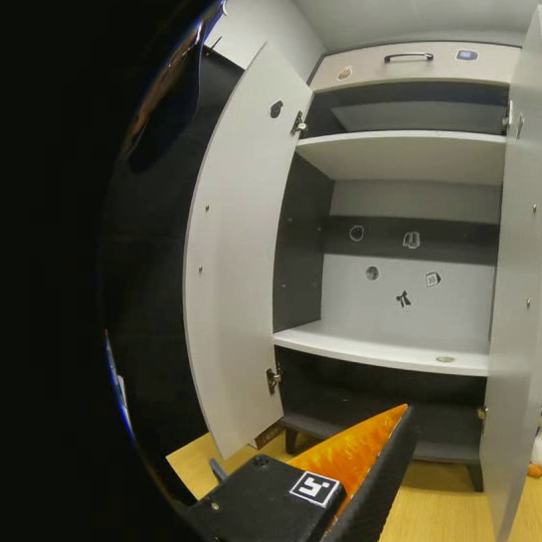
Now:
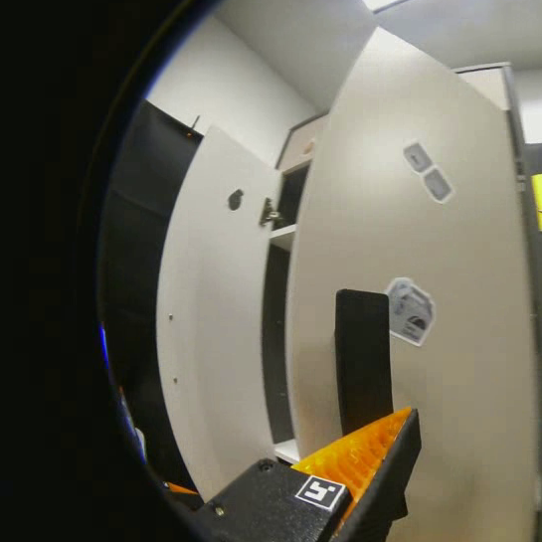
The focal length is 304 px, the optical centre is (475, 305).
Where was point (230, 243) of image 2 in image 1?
[265, 146]
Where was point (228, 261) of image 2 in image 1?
[260, 162]
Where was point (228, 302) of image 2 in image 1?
[257, 205]
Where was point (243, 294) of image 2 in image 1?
[268, 199]
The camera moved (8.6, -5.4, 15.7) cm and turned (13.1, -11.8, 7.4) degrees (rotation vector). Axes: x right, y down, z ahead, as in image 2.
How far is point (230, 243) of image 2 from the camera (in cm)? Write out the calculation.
Same point in image 1: (265, 146)
Lens distortion: too large to triangulate
Depth ≈ 37.4 cm
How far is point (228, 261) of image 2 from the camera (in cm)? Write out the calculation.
Same point in image 1: (260, 162)
Lens distortion: too large to triangulate
Depth ≈ 37.3 cm
